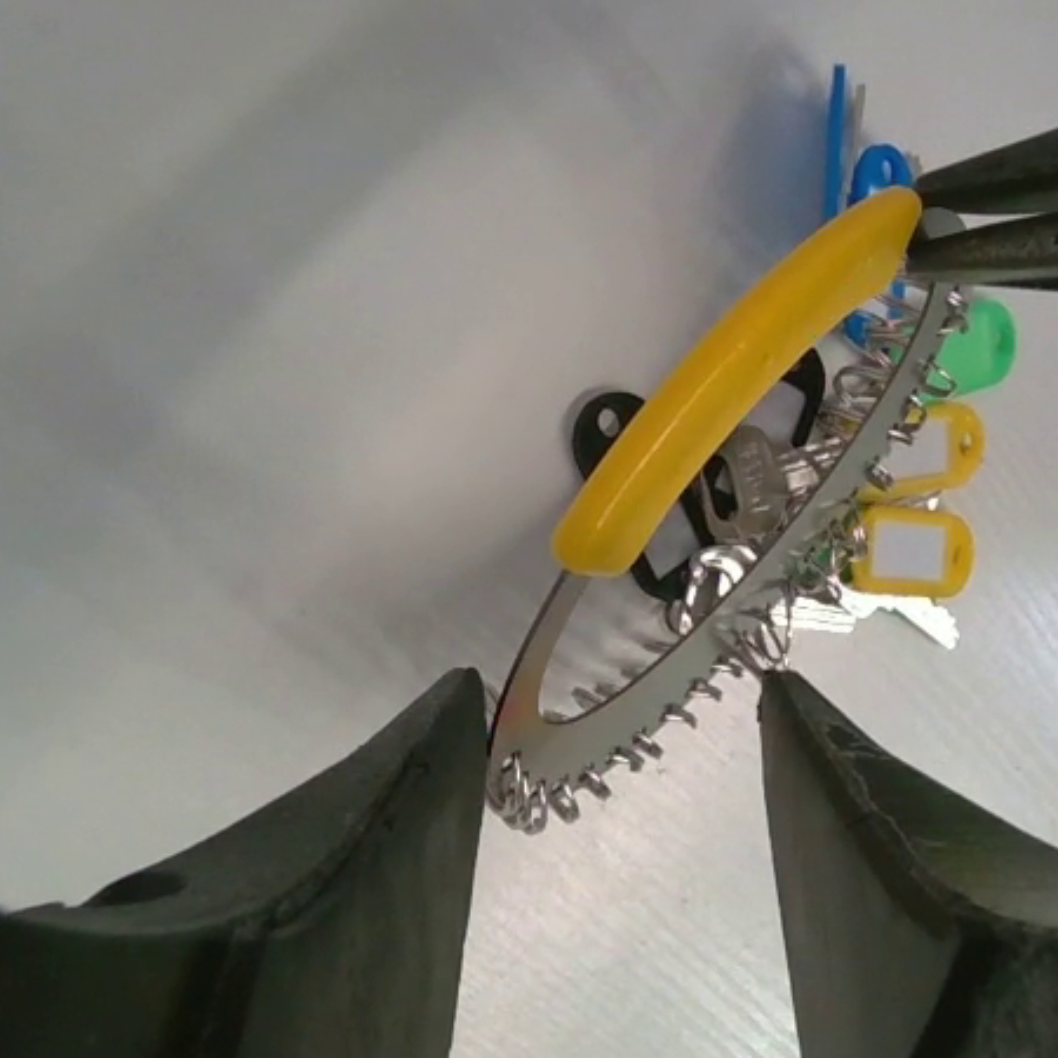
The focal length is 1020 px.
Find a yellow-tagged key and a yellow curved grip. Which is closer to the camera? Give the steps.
Yellow-tagged key: at (915, 563), depth ≈ 25.5 cm
Yellow curved grip: at (838, 269), depth ≈ 14.6 cm
Compare the depths: 14.6 < 25.5
Closer: yellow curved grip
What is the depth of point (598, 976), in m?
0.23
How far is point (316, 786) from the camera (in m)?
0.10
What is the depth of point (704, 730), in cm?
23.7
